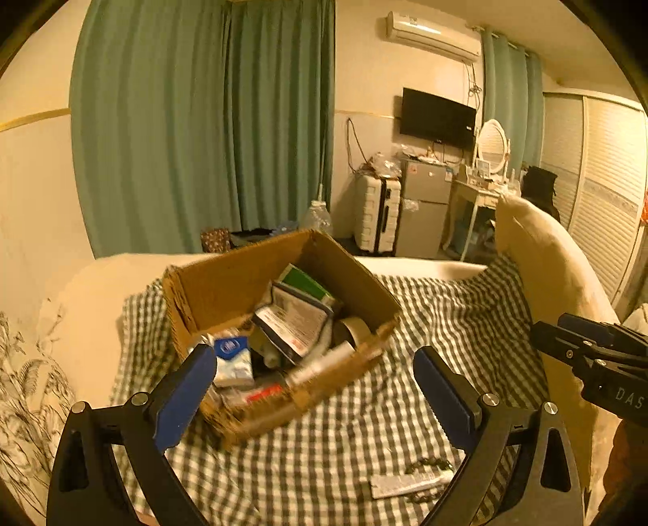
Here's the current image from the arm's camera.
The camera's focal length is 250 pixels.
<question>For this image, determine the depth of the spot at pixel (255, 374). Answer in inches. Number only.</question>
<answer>12.6</answer>
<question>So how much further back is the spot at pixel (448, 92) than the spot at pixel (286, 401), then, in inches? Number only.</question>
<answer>50.3</answer>
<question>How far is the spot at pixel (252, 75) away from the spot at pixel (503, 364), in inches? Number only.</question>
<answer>96.1</answer>
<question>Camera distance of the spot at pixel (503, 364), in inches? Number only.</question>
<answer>14.2</answer>
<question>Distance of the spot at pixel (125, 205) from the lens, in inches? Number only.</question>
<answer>32.6</answer>
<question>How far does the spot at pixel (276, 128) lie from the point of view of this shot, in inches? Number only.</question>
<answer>72.3</answer>
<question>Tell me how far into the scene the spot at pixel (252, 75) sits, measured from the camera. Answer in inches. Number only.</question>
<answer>62.3</answer>
